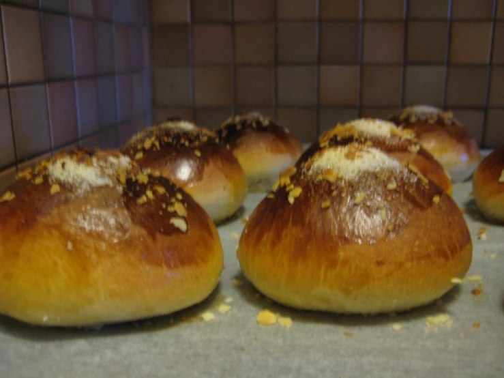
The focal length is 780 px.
depth of the golden brown bread roll at (355, 235): 0.365 m.
shallower of the spot at pixel (297, 262) and the beige tile at (30, 120): The spot at pixel (297, 262).
estimated depth of the spot at pixel (385, 192): 0.377 m.
the spot at pixel (389, 268) depth from viewpoint: 0.363 m.
